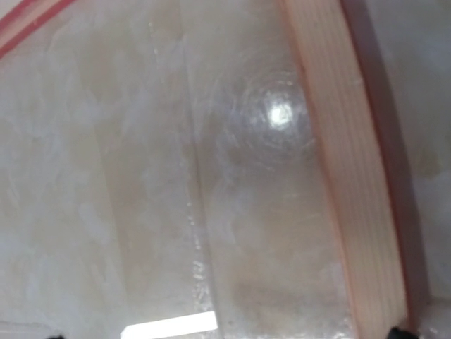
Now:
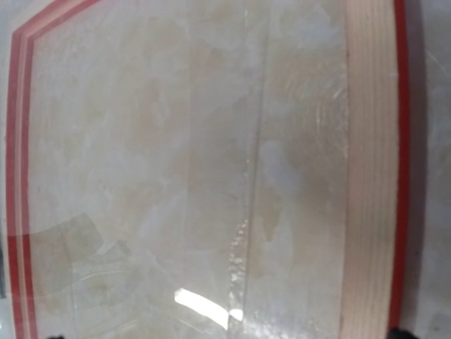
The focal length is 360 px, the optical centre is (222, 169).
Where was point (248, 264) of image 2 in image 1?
[99, 302]
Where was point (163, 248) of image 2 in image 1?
[46, 305]
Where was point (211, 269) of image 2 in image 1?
[79, 312]
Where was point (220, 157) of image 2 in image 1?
[57, 224]
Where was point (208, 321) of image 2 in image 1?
out of view
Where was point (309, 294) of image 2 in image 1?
[141, 315]
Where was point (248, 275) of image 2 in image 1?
[101, 310]
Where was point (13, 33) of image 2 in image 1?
out of view
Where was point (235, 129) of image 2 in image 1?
[60, 199]
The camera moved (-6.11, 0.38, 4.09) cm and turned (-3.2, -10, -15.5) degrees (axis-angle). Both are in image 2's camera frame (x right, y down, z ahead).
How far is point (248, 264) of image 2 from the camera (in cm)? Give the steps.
Same point in image 1: (99, 302)
Lens distortion: too large to triangulate
Depth by eye ≈ 15.6 cm
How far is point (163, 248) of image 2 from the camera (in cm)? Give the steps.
Same point in image 1: (46, 305)
Lens distortion: too large to triangulate
Depth by eye ≈ 19.1 cm
